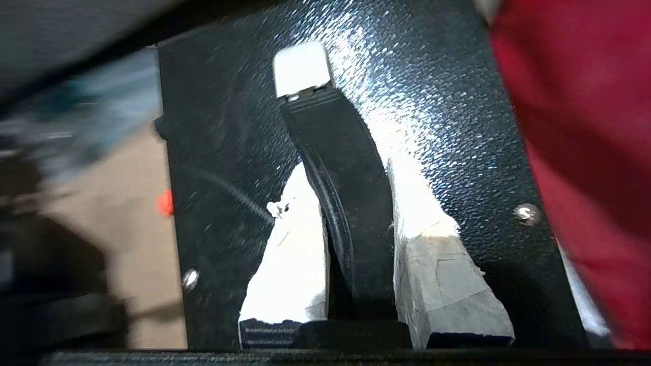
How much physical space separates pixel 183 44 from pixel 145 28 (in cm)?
48.1

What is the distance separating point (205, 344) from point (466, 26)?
0.168 m

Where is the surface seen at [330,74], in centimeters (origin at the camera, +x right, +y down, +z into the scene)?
(0.2, -4.6, 14.0)

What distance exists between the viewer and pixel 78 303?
0.414m

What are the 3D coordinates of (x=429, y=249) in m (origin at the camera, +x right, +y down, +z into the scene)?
(0.026, 0.017, 0.083)

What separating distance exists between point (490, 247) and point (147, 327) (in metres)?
0.568

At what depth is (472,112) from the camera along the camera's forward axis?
0.129m

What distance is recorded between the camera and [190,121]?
15.2 centimetres

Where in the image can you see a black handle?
[346,203]

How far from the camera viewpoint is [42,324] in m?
0.376

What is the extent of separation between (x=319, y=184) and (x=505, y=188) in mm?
70

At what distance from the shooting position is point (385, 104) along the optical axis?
0.136 m

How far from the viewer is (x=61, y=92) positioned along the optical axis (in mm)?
550

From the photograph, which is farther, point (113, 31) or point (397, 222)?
point (113, 31)

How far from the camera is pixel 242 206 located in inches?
5.42

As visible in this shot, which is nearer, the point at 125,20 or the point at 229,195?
the point at 229,195

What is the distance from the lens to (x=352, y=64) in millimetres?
143

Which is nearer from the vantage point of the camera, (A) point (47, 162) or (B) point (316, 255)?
(B) point (316, 255)
